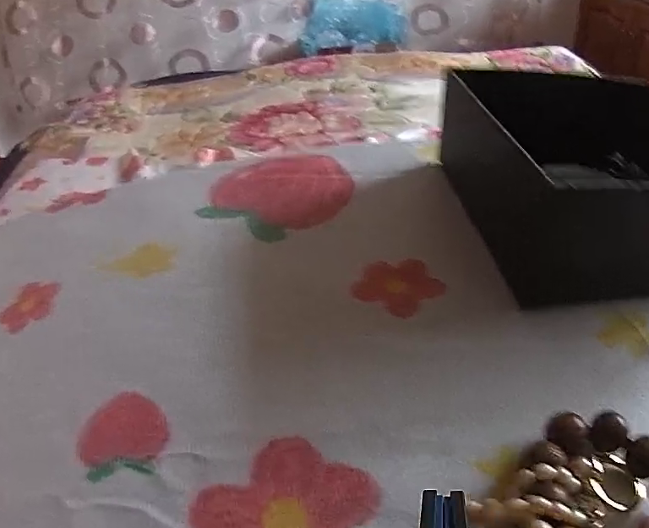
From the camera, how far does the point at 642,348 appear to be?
16.7 centimetres

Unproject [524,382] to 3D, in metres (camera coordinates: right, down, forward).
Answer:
(0.066, 0.038, 0.160)

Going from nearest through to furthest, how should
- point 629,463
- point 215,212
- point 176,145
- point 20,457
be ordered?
point 629,463 → point 20,457 → point 215,212 → point 176,145

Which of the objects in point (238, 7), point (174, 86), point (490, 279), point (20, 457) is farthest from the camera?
point (238, 7)

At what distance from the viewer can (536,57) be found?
1271 mm

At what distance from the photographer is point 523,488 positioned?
122 millimetres

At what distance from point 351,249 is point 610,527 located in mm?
151

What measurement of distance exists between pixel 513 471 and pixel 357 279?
0.100 meters

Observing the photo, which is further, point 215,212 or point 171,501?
point 215,212

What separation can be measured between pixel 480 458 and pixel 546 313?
0.234ft

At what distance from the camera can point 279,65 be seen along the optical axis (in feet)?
4.315

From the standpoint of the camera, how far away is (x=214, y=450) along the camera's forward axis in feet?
0.501

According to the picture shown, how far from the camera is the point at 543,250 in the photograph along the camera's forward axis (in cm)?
16.8

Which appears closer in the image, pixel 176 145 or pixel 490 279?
pixel 490 279

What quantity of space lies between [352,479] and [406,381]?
4.0 cm

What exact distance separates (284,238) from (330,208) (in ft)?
0.100

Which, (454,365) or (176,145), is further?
(176,145)

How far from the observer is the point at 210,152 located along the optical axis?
0.913 meters

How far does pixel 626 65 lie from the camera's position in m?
1.668

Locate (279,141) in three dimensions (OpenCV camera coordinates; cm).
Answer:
(-9.2, -23.4, 98.0)

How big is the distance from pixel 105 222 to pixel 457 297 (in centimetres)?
19.3

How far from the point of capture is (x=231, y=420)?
16.1cm

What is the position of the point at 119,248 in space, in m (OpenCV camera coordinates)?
(-0.103, -0.012, 0.248)
